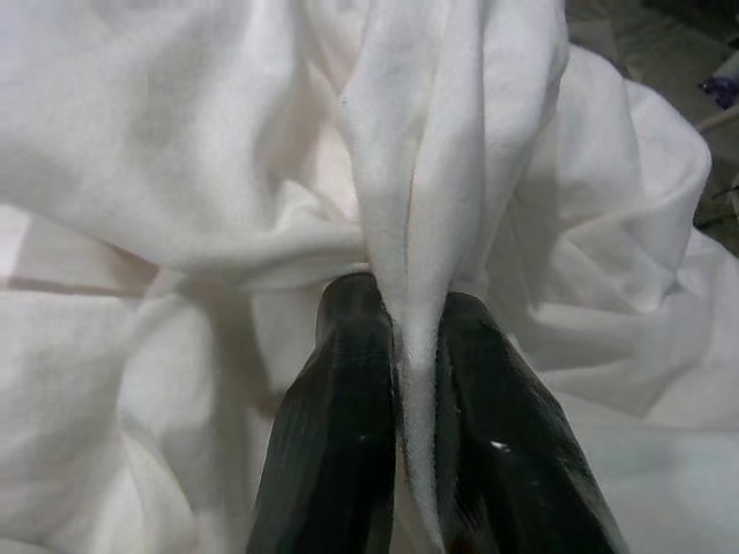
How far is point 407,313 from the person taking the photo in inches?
3.06

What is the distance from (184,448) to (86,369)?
27 millimetres

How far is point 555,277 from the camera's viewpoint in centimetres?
15.6

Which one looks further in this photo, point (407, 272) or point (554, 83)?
point (554, 83)

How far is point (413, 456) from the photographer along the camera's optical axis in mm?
75

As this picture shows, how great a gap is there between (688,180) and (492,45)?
0.103m

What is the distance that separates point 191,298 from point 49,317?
2.9 centimetres

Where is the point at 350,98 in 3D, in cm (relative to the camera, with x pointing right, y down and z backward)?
(-0.4, -3.2, -8.4)

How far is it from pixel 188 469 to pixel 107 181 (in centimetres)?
5.8

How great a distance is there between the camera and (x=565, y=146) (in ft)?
0.486

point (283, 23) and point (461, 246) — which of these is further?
point (283, 23)

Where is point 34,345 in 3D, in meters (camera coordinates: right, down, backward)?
(-0.069, 0.014, -0.095)

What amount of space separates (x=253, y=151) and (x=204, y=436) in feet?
0.190

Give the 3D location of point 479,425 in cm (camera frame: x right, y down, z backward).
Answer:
(1.4, 2.0, -6.2)

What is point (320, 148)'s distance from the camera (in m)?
0.100

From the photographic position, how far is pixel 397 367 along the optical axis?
7.6 cm

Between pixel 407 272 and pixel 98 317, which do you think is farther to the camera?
pixel 98 317

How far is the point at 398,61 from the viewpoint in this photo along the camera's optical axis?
88 millimetres

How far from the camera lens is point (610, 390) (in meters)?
0.164

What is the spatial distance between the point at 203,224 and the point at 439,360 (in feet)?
0.153

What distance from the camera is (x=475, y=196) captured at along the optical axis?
0.083m
